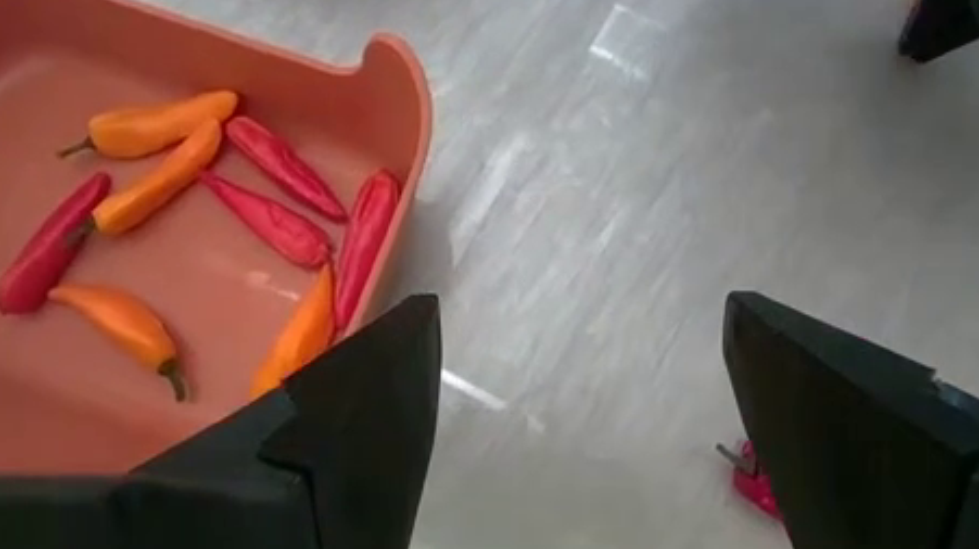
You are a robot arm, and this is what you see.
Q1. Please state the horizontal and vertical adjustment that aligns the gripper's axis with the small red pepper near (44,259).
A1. 17.5 cm to the left, then 4.2 cm down

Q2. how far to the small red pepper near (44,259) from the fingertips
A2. around 21.9 cm

